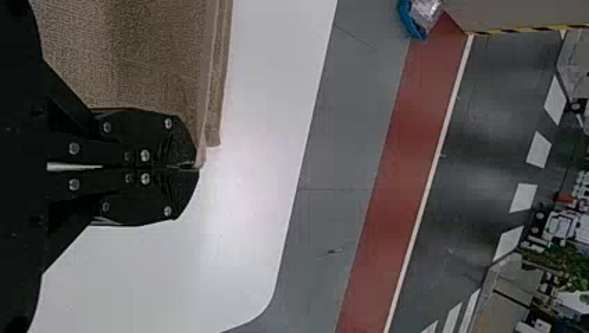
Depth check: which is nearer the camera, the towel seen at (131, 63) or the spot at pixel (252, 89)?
The towel seen at (131, 63)
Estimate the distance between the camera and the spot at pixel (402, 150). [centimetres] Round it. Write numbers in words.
Two hundred twenty-one centimetres
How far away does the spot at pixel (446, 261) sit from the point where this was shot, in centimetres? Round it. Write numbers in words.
Three hundred sixty-three centimetres
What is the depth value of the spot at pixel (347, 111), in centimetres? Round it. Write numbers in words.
One hundred sixty-eight centimetres
